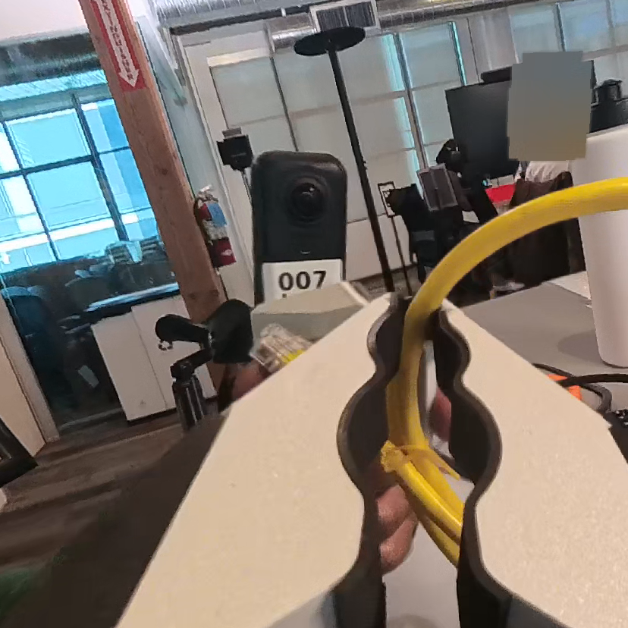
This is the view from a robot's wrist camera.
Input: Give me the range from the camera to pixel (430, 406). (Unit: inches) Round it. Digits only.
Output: 8
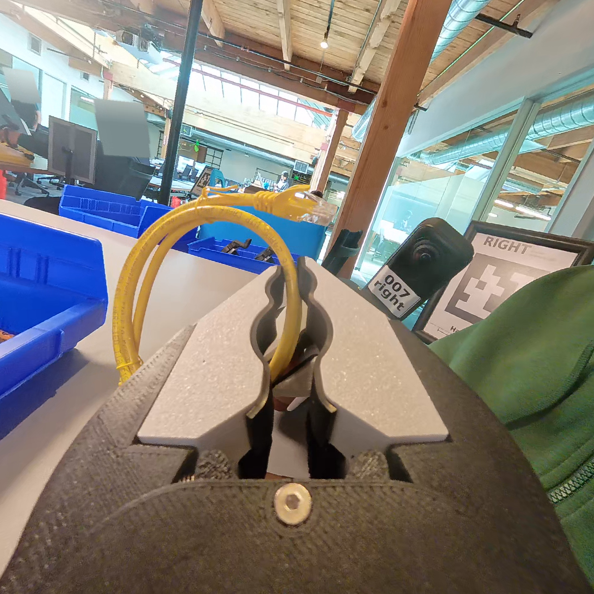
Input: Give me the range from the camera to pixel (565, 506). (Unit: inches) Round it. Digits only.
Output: 8
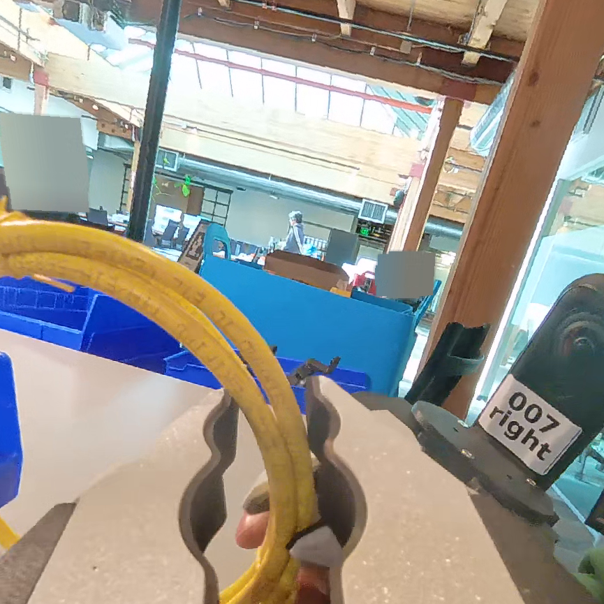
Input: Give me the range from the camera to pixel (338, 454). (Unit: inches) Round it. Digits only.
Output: 4
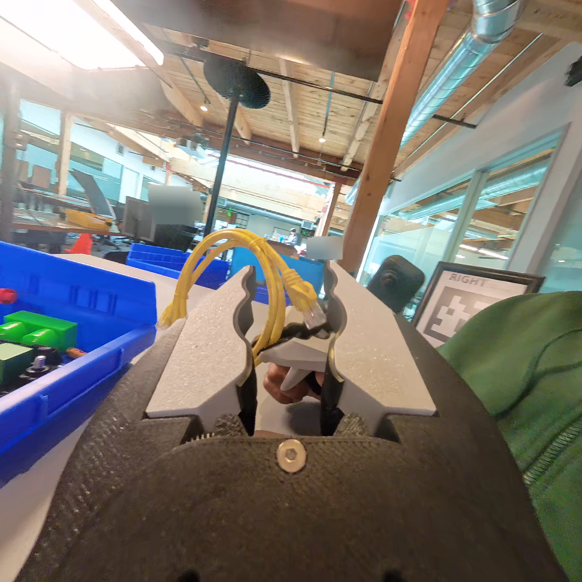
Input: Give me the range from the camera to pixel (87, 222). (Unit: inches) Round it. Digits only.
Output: 84
